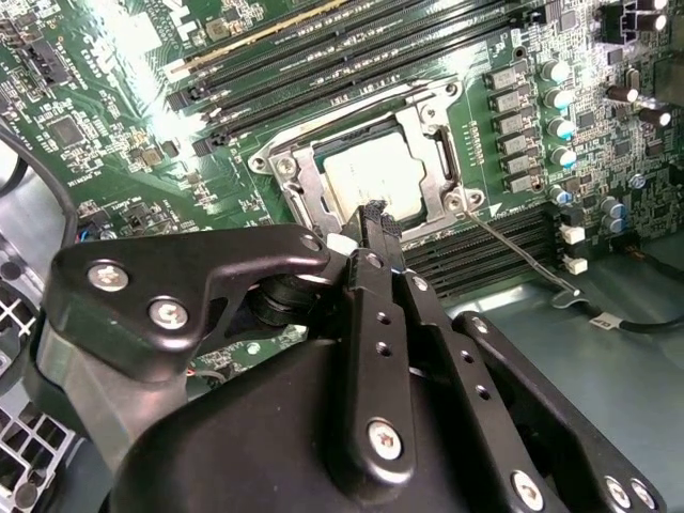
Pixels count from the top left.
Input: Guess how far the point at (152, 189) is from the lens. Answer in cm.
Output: Maybe 20.4 centimetres.
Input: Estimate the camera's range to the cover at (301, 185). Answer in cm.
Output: 19.9 centimetres from the camera.
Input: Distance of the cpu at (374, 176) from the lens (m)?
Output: It's 0.199 metres away.
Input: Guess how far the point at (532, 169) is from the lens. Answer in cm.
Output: It's roughly 20.8 centimetres from the lens.
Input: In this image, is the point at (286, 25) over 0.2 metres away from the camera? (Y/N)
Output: N
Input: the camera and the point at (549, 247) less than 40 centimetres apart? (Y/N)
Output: Y
